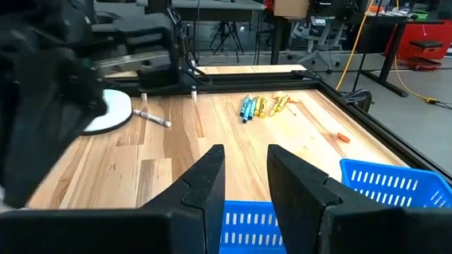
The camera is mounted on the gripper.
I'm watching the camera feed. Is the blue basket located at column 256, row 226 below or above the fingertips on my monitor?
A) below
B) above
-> A
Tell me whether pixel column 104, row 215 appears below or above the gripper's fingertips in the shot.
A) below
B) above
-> A
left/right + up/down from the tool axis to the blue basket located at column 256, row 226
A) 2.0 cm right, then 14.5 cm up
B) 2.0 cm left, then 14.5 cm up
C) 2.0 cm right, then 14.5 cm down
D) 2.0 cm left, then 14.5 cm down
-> C
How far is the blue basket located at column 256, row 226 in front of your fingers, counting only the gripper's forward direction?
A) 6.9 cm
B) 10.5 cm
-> B
